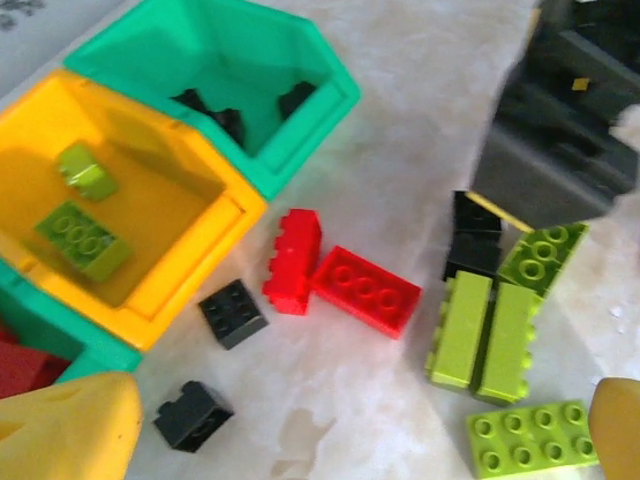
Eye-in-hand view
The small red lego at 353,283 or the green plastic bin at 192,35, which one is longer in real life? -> The green plastic bin.
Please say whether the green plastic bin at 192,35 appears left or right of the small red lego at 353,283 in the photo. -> Left.
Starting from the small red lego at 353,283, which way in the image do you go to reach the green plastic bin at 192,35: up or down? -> Up.
